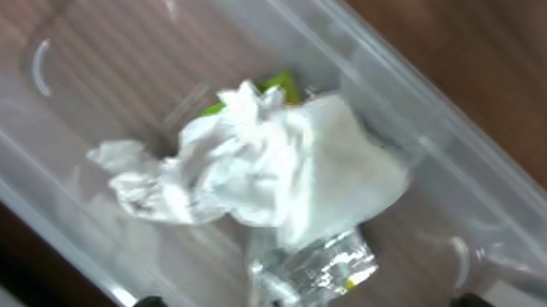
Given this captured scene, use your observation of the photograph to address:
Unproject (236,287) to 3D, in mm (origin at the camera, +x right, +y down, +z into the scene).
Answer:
(-21, 79, 243)

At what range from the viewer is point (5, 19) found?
0.841 feet

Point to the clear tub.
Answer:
[532,259]

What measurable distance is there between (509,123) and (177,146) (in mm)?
211

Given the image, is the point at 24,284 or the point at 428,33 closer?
the point at 24,284

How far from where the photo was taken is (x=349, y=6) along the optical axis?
0.873 feet

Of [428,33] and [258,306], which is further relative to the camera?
[428,33]

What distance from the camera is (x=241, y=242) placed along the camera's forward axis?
9.63 inches

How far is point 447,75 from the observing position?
0.857ft

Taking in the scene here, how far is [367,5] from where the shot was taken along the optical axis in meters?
0.266

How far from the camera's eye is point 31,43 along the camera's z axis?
256 millimetres

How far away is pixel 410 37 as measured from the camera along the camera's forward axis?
0.264m

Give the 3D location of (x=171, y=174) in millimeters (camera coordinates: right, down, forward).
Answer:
(-50, 11, 211)

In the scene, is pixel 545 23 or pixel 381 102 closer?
pixel 381 102

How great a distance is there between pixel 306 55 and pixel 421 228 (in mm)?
127

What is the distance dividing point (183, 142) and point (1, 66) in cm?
12.6

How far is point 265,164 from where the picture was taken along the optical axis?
0.210 meters

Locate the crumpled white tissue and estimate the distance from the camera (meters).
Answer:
(265, 171), 0.210 meters

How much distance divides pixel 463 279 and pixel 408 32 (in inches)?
6.31
